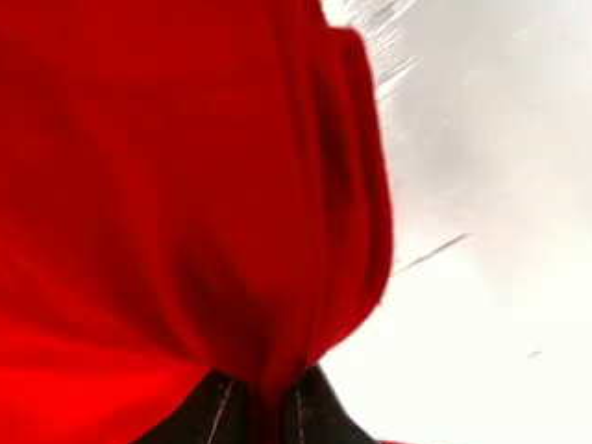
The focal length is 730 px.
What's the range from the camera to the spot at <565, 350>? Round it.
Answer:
I'd estimate 28 cm.
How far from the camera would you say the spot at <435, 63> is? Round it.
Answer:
About 19 cm.
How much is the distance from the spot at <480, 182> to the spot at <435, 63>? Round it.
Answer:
Straight line: 4 cm.
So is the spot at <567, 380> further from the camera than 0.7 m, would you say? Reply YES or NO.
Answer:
NO
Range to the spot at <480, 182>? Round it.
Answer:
The camera is 22 cm from the spot at <480, 182>.
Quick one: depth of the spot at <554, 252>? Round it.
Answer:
Maybe 24 cm.
